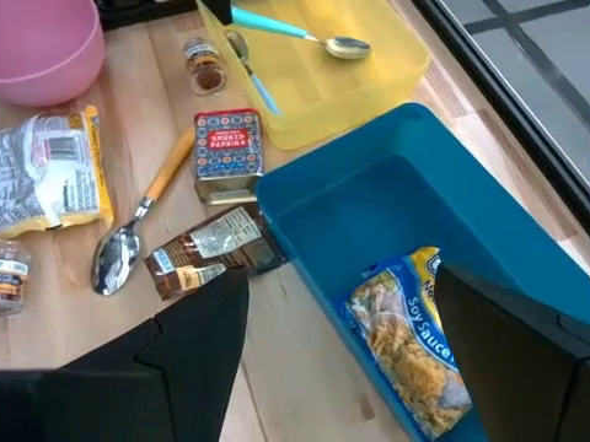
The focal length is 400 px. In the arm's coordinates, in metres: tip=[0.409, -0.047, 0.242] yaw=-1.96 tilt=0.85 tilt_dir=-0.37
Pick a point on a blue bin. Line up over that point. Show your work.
Blue bin: pixel (391, 192)
Spot straight below the gripper: (331, 385)
Error right in the picture ≈ 0.064 m
Error up in the picture ≈ 0.184 m
Picture right, in the arm's axes = (cos(yaw), sin(yaw)) = (cos(-1.96), sin(-1.96)) = (-0.379, -0.925)
Picture up, in the arm's axes = (-sin(yaw), cos(yaw)) = (0.925, -0.379)
Move = error right × picture right + error up × picture up = 0.064 × (-0.379, -0.925) + 0.184 × (0.925, -0.379) = (0.146, -0.129) m
Goal = tip + move = (0.409, -0.047) + (0.146, -0.129) = (0.555, -0.176) m
Distance to move = √(0.146² + (-0.129)²) = 0.195 m
Lined up to begin with (within 0.02 m)? 0.195 ≥ 0.02, so no
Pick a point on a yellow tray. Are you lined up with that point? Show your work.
Yellow tray: pixel (336, 100)
Spot straight below the gripper: (331, 385)
Error right in the picture ≈ 0.007 m
Error up in the picture ≈ 0.257 m
Picture right, in the arm's axes = (cos(yaw), sin(yaw)) = (cos(-1.96), sin(-1.96)) = (-0.379, -0.925)
Picture up, in the arm's axes = (-sin(yaw), cos(yaw)) = (0.925, -0.379)
Move = error right × picture right + error up × picture up = 0.007 × (-0.379, -0.925) + 0.257 × (0.925, -0.379) = (0.235, -0.104) m
Goal = tip + move = (0.409, -0.047) + (0.235, -0.104) = (0.644, -0.151) m
Distance to move = √(0.235² + (-0.104)²) = 0.257 m
Lined up (within 0.02 m)? 0.257 ≥ 0.02, so no
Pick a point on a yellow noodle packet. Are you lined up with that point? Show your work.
Yellow noodle packet: pixel (38, 184)
Spot straight below the gripper: (331, 385)
Error right in the picture ≈ -0.256 m
Error up in the picture ≈ 0.155 m
Picture right, in the arm's axes = (cos(yaw), sin(yaw)) = (cos(-1.96), sin(-1.96)) = (-0.379, -0.925)
Picture up, in the arm's axes = (-sin(yaw), cos(yaw)) = (0.925, -0.379)
Move = error right × picture right + error up × picture up = -0.256 × (-0.379, -0.925) + 0.155 × (0.925, -0.379) = (0.240, 0.178) m
Goal = tip + move = (0.409, -0.047) + (0.240, 0.178) = (0.649, 0.131) m
Distance to move = √(0.240² + 0.178²) = 0.299 m
Lined up (within 0.02 m)? 0.299 ≥ 0.02, so no
